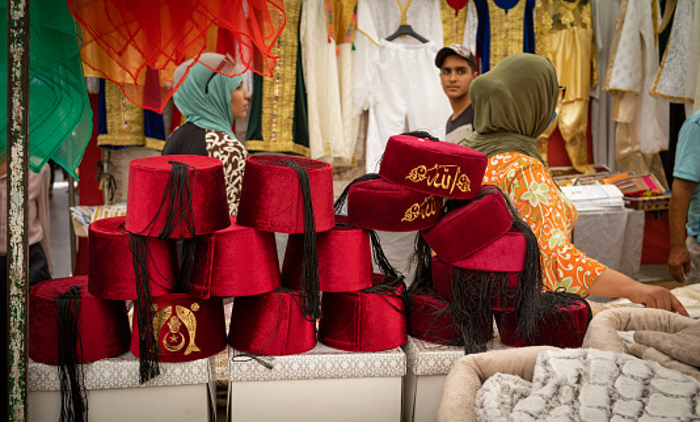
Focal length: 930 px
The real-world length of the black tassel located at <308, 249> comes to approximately 1.0ft.
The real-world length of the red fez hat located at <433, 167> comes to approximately 0.7ft.
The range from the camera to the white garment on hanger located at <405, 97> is 13.2ft.
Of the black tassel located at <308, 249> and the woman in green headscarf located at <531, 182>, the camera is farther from the woman in green headscarf.
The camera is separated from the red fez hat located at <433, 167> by 6.2ft.
